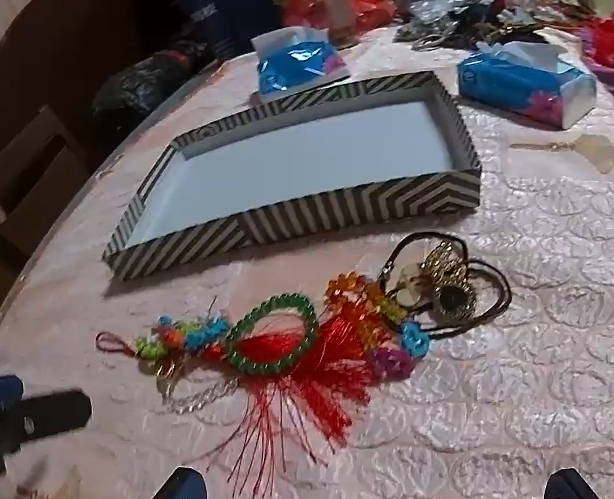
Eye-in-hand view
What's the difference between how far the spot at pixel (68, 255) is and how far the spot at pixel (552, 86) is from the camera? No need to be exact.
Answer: About 15 cm.
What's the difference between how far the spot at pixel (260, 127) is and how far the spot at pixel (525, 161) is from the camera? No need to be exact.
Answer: About 18 cm.
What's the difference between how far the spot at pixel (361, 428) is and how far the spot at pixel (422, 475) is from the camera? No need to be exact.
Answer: About 3 cm.
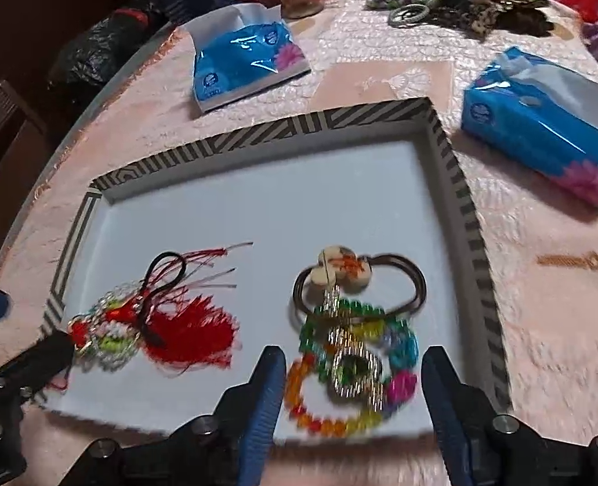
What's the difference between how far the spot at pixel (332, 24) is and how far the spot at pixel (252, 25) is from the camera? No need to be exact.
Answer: About 10 cm.
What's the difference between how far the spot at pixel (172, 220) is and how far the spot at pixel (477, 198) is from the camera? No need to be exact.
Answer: About 7 cm.
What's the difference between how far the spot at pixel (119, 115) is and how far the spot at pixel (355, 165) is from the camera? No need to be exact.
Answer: About 21 cm.
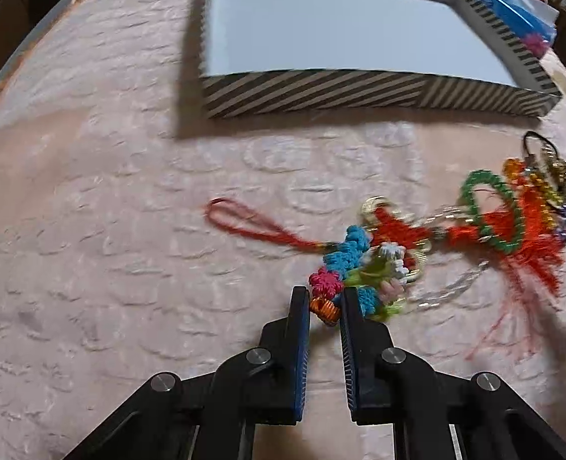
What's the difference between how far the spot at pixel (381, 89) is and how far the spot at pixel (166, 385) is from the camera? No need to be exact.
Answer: About 11 cm.
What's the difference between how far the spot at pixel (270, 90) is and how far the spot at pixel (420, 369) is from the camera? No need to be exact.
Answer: About 10 cm.
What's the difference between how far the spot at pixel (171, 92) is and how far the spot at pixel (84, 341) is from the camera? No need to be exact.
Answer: About 7 cm.
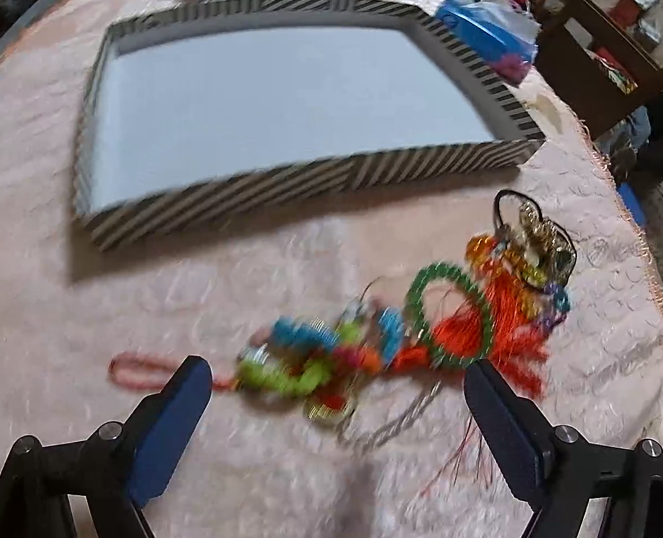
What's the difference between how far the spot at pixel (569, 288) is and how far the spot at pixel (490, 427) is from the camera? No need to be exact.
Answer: About 14 cm.
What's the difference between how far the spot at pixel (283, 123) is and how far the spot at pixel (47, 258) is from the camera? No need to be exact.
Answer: About 8 cm.
